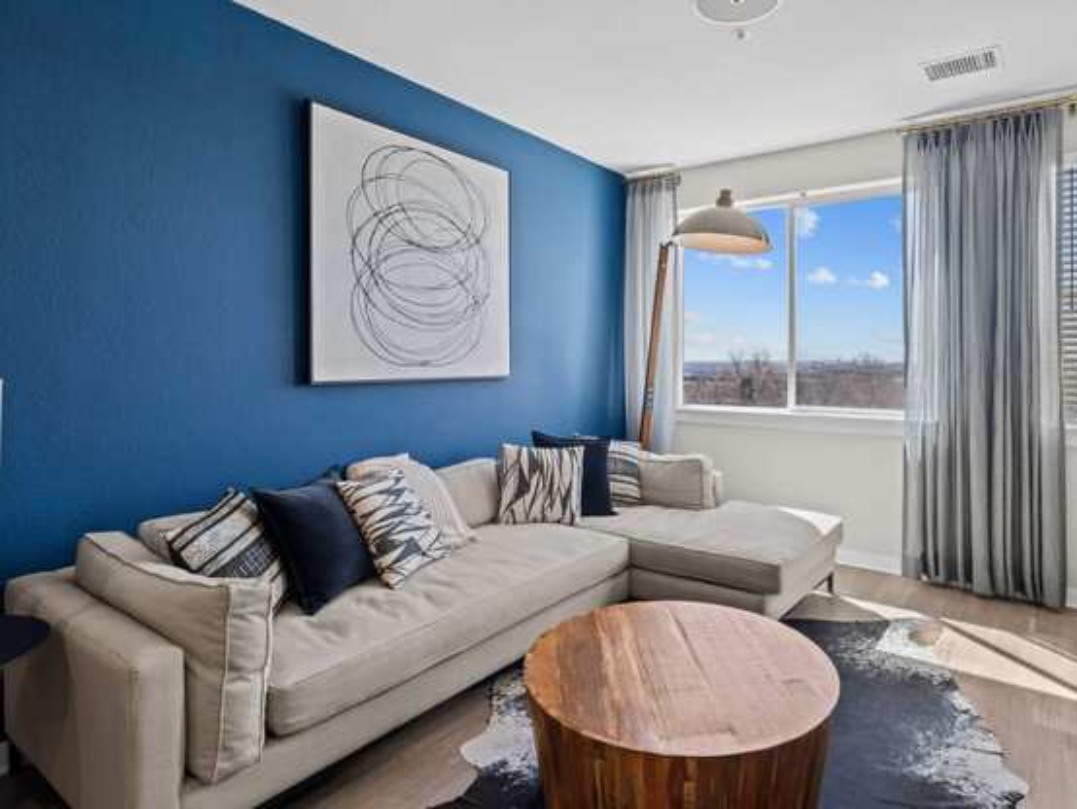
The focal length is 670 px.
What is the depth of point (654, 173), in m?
4.62
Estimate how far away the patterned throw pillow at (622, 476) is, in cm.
370.3
